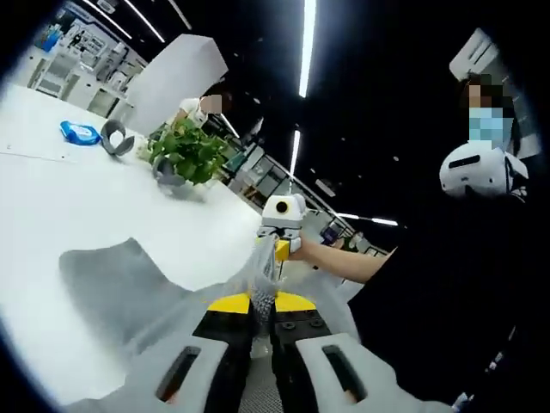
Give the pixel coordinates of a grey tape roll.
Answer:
[116, 138]

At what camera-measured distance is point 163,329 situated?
185 millimetres

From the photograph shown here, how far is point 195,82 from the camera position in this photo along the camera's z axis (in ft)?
8.84

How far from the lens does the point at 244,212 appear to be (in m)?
1.44

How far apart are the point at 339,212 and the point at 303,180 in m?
1.56

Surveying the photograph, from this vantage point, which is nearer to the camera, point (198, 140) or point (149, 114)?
point (198, 140)

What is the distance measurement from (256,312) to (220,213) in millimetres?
857

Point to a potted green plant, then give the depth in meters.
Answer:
(185, 153), 0.667 meters

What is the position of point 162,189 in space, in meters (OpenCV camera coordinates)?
(-0.398, -0.074, 0.606)

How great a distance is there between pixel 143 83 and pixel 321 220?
5862 mm

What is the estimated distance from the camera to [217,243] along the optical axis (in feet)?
1.97

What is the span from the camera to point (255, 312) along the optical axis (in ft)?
0.31

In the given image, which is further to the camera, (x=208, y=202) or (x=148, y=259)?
(x=208, y=202)

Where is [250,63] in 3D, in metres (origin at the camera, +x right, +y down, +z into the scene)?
(-0.335, -2.803, 2.663)

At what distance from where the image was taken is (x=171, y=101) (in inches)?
101.93

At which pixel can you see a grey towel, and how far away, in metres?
(129,284), 0.202 metres

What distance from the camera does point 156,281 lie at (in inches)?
10.15

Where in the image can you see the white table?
(77, 198)

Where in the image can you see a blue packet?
[80,132]

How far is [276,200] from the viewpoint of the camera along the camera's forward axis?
0.36 m

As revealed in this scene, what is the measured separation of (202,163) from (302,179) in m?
5.29

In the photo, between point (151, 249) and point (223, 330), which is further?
point (151, 249)
